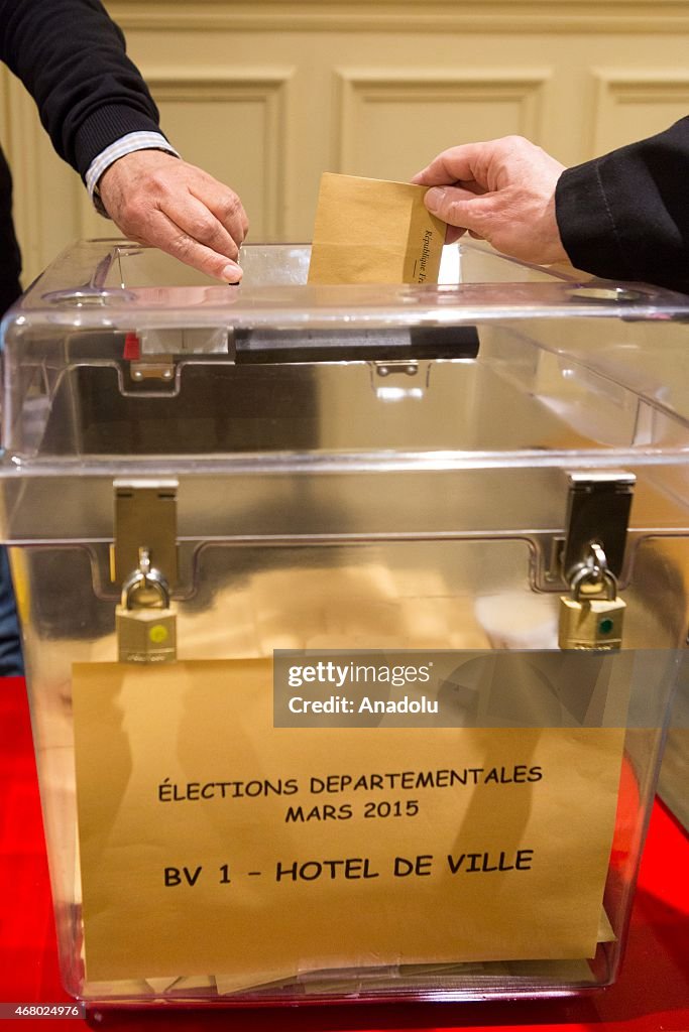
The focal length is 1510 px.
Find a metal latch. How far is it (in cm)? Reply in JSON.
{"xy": [596, 519], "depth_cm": 80.7}
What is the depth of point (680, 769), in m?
1.04
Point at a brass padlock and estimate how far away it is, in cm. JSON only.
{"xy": [145, 619], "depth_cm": 77.1}
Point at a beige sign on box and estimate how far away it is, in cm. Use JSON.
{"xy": [326, 832], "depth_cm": 83.3}
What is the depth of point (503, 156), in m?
1.00
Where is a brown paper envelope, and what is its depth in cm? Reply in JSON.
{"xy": [374, 232], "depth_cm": 103.6}
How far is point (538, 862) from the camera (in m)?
0.86
